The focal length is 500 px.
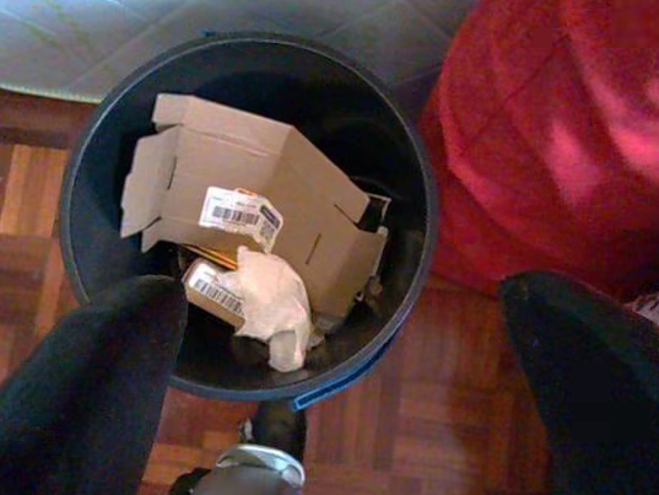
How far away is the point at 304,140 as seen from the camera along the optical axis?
474mm

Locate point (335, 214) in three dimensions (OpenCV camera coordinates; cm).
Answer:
(0.6, -3.1, 47.7)

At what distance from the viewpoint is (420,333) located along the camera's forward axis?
2.133 feet

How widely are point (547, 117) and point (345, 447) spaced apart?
0.500 m

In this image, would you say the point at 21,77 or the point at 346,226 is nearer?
the point at 346,226

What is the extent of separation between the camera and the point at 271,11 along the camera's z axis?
0.470 meters

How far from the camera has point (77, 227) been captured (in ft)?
1.271

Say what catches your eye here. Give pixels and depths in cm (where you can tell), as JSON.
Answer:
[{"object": "black round bin", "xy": [404, 166]}, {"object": "red cushion", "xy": [582, 105], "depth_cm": 26.7}, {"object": "flattened cardboard box", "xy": [249, 178], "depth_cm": 49.5}, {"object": "crumpled white tissue", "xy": [273, 304], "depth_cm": 45.1}, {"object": "smaller labelled carton", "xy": [209, 290], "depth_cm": 45.1}]

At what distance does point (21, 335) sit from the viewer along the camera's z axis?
2.190 feet

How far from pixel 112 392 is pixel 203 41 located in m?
0.421

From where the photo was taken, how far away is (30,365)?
64 mm

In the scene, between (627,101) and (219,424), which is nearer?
(627,101)

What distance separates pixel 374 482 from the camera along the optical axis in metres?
0.634

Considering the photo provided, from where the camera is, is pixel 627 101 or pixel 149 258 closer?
pixel 627 101

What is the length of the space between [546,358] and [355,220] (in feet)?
1.297

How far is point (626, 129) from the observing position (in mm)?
263

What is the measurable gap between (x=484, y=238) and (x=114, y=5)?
428 millimetres

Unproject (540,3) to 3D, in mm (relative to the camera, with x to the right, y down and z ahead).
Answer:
(104, -120, 243)
